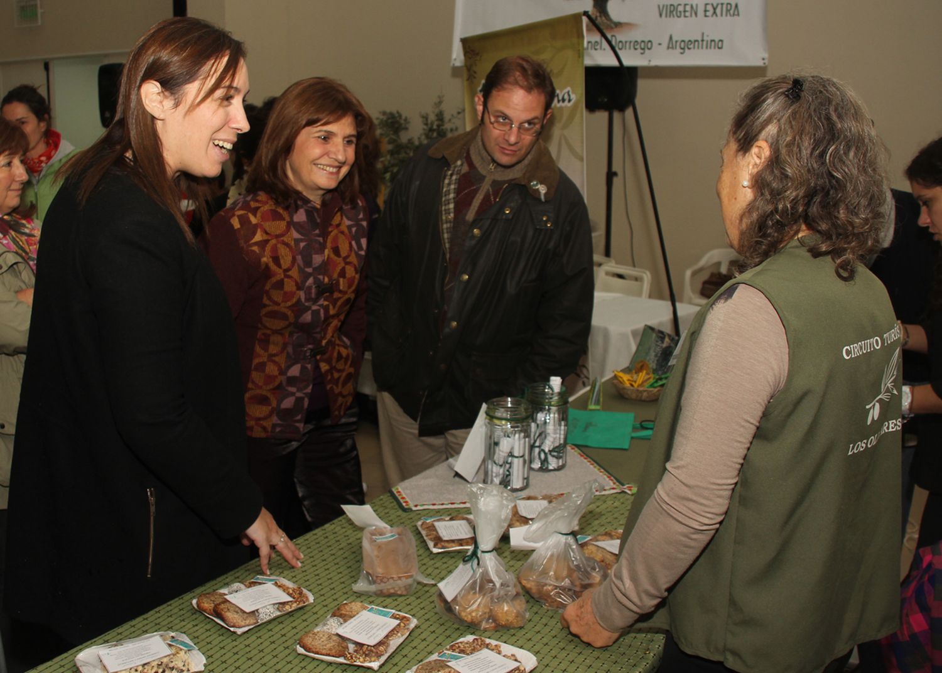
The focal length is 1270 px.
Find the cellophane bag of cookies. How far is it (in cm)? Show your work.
Pixel: (485, 569)
Edges: (483, 629), (489, 484)
Apparent size = sqrt((489 - 483)^2 + (629 - 484)^2) = 145 px
Actual size: about 21.6 cm
Depth = focal length * actual size / apparent size = 1270 * 21.6 / 145 = 189.2 cm
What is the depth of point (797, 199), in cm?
166.7
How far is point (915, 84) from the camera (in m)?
4.298
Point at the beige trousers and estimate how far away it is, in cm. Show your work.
Pixel: (410, 443)
Edges: (380, 425), (444, 460)
Apparent size = sqrt((444 - 380)^2 + (460 - 425)^2) = 73 px
Actual size: about 16.9 cm
Depth = focal length * actual size / apparent size = 1270 * 16.9 / 73 = 294.0 cm
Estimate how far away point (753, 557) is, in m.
1.696
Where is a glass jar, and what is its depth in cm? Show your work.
Pixel: (508, 442)
Edges: (508, 397), (508, 489)
Apparent size = 489 - 397 = 92 px
Actual size: about 16.2 cm
Depth = focal length * actual size / apparent size = 1270 * 16.2 / 92 = 223.6 cm
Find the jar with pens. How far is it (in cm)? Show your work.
Pixel: (548, 424)
Edges: (547, 471), (551, 376)
Apparent size = sqrt((551 - 547)^2 + (471 - 376)^2) = 95 px
Actual size: about 17.3 cm
Depth = focal length * actual size / apparent size = 1270 * 17.3 / 95 = 231.3 cm
